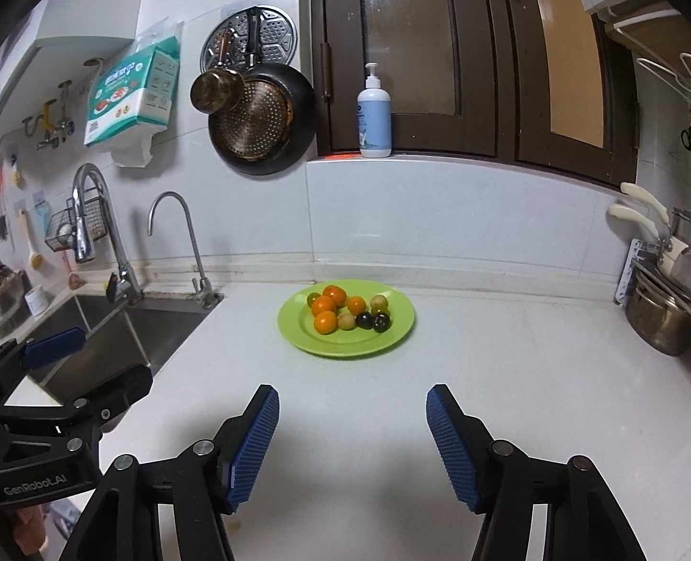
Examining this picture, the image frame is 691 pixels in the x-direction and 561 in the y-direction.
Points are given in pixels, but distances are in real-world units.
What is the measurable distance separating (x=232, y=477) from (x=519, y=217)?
58.5 cm

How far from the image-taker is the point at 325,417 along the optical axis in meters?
0.31

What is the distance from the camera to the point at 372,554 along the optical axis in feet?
0.54

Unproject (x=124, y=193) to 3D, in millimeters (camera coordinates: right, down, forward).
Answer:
(-593, -253, 609)

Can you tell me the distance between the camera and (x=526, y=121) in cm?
45.1

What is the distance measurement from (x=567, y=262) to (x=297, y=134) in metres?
0.59

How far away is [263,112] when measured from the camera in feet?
1.46

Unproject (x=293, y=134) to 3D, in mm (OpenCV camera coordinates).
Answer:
(-90, -255, 465)

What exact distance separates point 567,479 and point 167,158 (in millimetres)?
769

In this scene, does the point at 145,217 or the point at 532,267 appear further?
the point at 145,217

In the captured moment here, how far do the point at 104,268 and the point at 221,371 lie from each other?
754 millimetres

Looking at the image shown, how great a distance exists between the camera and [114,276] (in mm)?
523

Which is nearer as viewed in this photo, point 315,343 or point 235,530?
point 235,530

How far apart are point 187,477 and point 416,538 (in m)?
0.23

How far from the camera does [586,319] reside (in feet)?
1.44

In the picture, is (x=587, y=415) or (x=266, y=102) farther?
(x=266, y=102)

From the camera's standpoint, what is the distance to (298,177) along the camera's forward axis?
53.6cm

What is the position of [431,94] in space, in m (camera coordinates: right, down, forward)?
(0.168, -0.381, 0.493)

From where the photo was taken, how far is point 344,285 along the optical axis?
0.56 metres

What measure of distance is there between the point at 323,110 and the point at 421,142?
206mm

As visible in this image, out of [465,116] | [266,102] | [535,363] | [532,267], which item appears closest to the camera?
[535,363]

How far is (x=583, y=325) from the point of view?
0.42 meters

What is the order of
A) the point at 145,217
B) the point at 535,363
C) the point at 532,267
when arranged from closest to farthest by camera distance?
the point at 535,363, the point at 532,267, the point at 145,217
